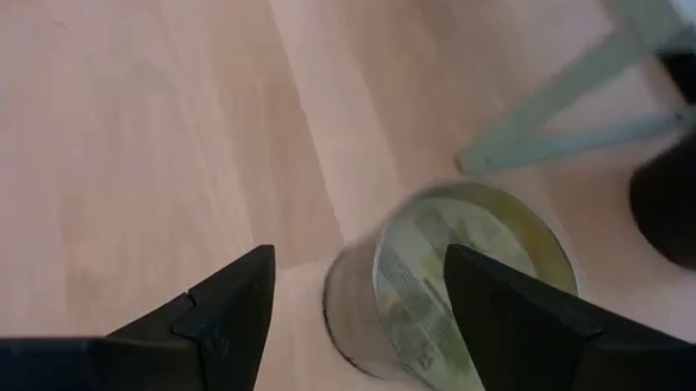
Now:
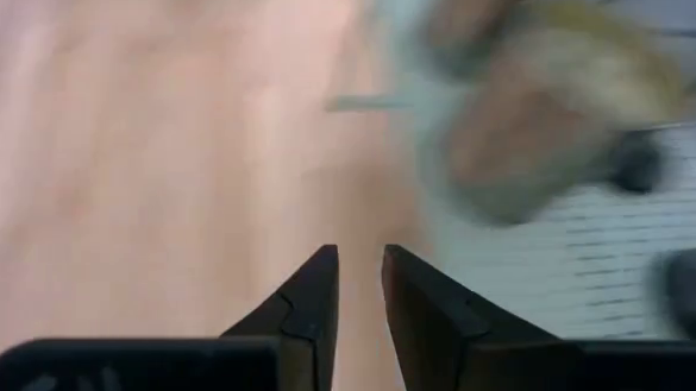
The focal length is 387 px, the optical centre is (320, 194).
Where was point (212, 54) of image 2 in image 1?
out of view
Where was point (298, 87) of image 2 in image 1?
out of view
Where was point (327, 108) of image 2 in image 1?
out of view
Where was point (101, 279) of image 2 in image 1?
[83, 51]
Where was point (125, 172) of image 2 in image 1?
out of view
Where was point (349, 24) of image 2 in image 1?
out of view
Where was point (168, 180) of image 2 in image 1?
out of view
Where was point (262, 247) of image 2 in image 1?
[274, 9]
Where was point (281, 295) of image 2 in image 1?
on the gripper
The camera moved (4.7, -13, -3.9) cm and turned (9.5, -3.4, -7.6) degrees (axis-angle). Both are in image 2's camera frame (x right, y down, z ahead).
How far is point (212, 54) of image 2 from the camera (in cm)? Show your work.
Same point in image 1: out of view, so can't triangulate
Depth by eye ~ 42.0 cm
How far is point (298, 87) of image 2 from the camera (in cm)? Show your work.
Same point in image 1: out of view, so can't triangulate
Depth by eye ~ 41.6 cm
